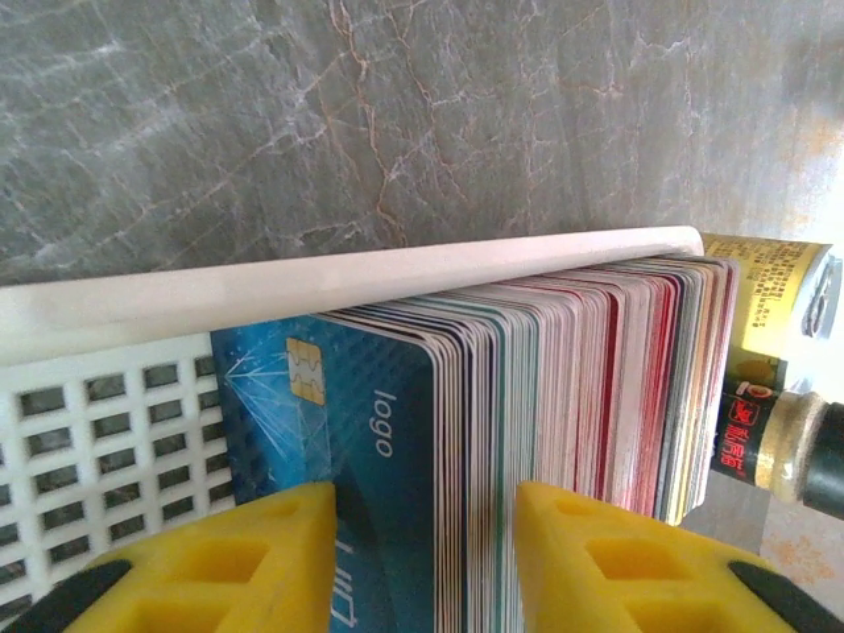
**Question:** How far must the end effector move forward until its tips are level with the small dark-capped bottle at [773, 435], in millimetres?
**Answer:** Approx. 65 millimetres.

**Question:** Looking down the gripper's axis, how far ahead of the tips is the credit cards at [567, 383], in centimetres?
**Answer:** Close to 1.5 centimetres.

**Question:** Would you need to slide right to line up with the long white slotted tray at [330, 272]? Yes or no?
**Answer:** no

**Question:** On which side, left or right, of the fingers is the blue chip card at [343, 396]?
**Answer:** That's left.

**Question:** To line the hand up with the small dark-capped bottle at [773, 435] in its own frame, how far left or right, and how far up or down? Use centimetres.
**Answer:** The sideways and vertical offset from the gripper's axis to the small dark-capped bottle at [773, 435] is 11.3 centimetres right and 3.7 centimetres down.

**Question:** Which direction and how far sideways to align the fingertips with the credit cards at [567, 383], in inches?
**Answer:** 1.0 inches right to line up with the credit cards at [567, 383].

